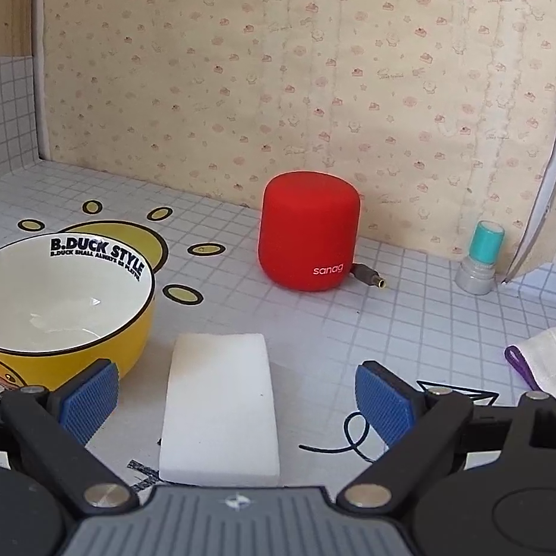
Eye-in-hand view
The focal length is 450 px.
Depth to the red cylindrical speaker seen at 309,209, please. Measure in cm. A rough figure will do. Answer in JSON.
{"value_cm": 32}
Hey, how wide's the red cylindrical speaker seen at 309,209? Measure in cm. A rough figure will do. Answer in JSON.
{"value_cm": 7}
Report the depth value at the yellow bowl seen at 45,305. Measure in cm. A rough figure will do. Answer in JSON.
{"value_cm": 27}
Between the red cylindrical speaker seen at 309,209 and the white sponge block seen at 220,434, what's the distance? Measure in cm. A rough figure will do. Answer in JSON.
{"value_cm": 17}
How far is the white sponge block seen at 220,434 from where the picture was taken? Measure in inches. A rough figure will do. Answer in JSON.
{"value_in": 8}
